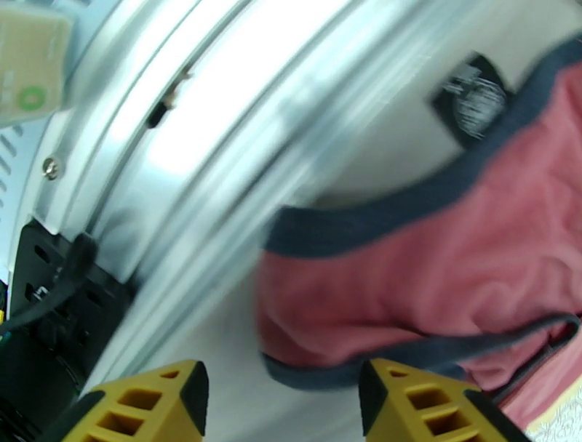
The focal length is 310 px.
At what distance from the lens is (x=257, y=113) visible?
101mm

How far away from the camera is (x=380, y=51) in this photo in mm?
94

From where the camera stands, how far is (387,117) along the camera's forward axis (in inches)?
4.10

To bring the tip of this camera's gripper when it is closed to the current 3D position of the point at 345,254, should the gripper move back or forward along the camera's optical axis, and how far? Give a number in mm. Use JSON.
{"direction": "forward", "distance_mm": 23}

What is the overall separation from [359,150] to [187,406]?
10.1 cm

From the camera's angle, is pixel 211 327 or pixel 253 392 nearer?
pixel 211 327

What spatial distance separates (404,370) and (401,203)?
6.2cm

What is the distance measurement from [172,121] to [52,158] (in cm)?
5.8

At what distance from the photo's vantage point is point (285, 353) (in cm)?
12.6

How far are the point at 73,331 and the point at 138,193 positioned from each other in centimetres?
9.5

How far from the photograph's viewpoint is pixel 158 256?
121 mm

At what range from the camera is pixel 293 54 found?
0.308 feet

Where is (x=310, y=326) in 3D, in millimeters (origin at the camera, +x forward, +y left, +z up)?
(122, -9, -42)

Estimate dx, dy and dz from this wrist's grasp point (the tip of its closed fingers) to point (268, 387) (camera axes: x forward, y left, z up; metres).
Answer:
(0.068, 0.015, -0.045)

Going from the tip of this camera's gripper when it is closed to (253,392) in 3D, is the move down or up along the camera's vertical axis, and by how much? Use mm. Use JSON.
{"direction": "down", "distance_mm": 51}

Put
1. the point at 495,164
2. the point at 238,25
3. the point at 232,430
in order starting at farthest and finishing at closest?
the point at 232,430
the point at 495,164
the point at 238,25

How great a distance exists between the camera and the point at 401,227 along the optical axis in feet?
0.376

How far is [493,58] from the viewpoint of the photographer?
0.093 metres

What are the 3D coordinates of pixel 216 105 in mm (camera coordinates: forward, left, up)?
(99, 25, 41)

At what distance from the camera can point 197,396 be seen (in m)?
0.078

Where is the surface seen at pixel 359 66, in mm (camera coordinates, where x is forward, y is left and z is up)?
(96, -25, 56)

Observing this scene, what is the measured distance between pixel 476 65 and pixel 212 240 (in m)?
0.133

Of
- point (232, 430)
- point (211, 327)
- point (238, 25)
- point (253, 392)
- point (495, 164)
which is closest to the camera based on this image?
point (238, 25)

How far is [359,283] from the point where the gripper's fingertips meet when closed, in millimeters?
49

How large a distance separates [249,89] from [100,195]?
0.073 metres

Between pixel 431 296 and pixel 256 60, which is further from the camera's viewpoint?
pixel 431 296
